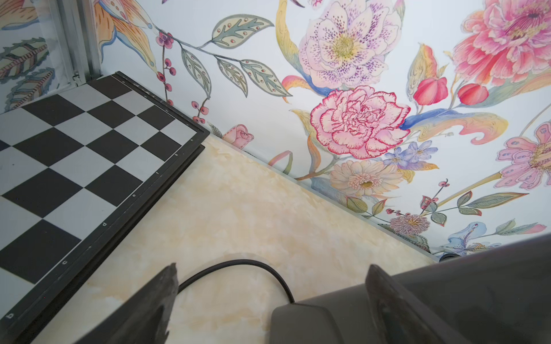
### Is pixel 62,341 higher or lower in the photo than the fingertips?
Lower

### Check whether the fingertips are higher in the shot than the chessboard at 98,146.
No

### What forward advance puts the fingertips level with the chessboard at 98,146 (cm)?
Roughly 14.2 centimeters

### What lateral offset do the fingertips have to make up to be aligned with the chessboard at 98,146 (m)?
0.197 meters left

